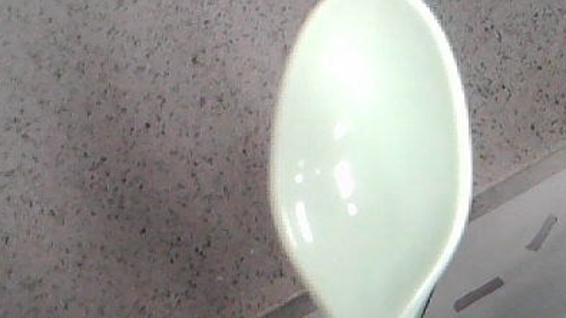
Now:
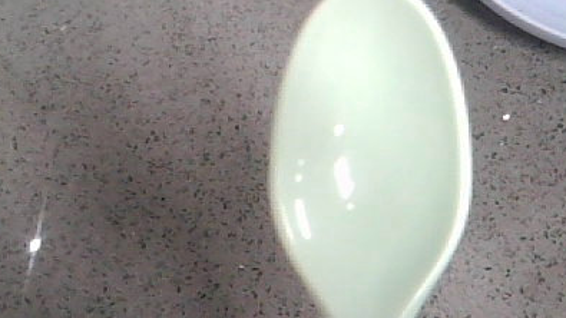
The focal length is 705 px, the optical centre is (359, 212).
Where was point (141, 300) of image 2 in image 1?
[53, 118]
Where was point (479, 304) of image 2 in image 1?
hidden
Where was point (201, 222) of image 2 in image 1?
[111, 55]
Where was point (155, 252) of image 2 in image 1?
[68, 79]
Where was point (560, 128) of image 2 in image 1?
out of view
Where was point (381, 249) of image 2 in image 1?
moved
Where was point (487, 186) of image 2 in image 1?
hidden
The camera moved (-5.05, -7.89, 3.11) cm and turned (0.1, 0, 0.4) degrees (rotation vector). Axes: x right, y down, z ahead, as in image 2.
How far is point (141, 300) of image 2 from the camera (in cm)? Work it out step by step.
Match in image 1: (53, 118)
Lens distortion: small
Without the rotation = (53, 118) rotated by (-0.1, 0, -0.4) degrees = (52, 121)
Disparity in y = 121 - 300 = -179 px
Pixels from centre = 121 - 212 = -91 px
Depth = (focal length × move down - pixels from centre × move ahead) / disparity = (705 × (-7.89) - (-91) × 3.11) / (-179) = (-5562.45 - (-283.01)) / (-179) = -5279.44 / (-179) = 29.5 cm
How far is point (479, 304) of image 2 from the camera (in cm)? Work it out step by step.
Match in image 1: hidden, so can't triangulate
Depth ≈ 29.8 cm
